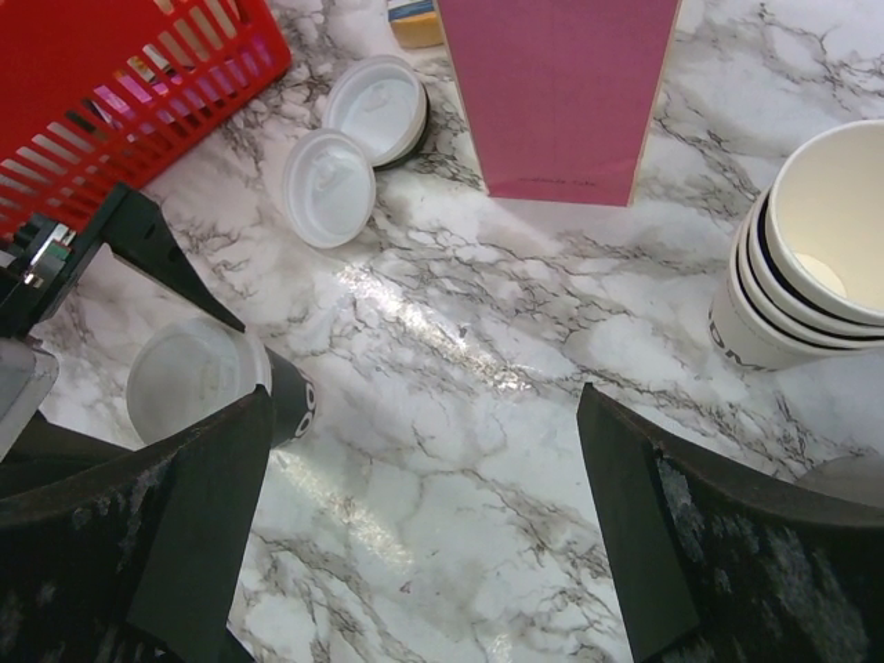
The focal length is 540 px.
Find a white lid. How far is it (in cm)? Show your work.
Pixel: (329, 176)
Edges: (329, 130), (329, 247)
Span in pixels = 247 - 130 = 117 px
True span: about 9.2 cm
Distance = focal length * true span / span in pixels = 540 * 9.2 / 117 = 42.5 cm
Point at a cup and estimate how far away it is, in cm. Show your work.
Pixel: (823, 220)
Edges: (823, 133), (823, 312)
Span in pixels = 312 - 133 = 179 px
True span: about 7.5 cm
Distance = focal length * true span / span in pixels = 540 * 7.5 / 179 = 22.6 cm
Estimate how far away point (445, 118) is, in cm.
45.9
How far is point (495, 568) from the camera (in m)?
0.36
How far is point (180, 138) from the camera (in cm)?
48.6
